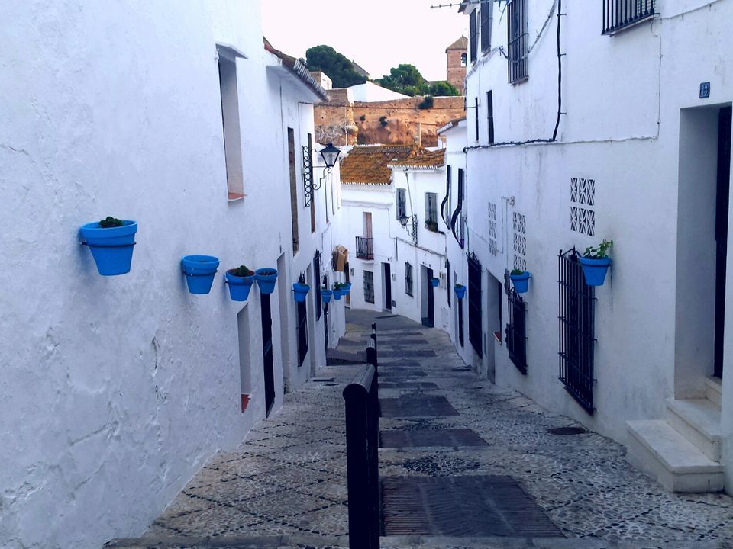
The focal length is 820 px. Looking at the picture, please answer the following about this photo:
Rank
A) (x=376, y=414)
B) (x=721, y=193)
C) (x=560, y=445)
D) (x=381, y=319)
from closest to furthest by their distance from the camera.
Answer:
(x=376, y=414)
(x=721, y=193)
(x=560, y=445)
(x=381, y=319)

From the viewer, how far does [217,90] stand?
708cm

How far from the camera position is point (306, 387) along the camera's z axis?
12.4 m

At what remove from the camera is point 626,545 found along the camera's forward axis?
3.68 meters

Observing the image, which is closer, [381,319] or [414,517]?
[414,517]

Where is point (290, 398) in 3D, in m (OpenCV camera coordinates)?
(-1.01, 1.65, 10.87)

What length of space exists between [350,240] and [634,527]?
27.3 m

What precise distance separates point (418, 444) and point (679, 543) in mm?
3341

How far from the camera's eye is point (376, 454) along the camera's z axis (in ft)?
11.4

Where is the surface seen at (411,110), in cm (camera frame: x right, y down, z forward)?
(234, -847, 4194)

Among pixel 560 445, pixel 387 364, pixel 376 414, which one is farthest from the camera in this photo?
pixel 387 364

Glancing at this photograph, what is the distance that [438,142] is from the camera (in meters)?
28.2

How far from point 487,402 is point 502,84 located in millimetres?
4654

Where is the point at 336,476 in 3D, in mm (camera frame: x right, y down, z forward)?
(-204, 1366, 5516)

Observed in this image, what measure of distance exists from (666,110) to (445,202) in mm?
14484

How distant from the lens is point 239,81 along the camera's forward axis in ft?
27.2

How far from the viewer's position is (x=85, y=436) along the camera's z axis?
383 cm

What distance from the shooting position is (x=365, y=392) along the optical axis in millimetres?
2809

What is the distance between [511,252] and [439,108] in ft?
106

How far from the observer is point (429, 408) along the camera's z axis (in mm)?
10152

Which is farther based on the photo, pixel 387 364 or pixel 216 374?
pixel 387 364

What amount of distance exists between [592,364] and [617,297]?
0.93 metres

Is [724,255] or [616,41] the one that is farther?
[616,41]
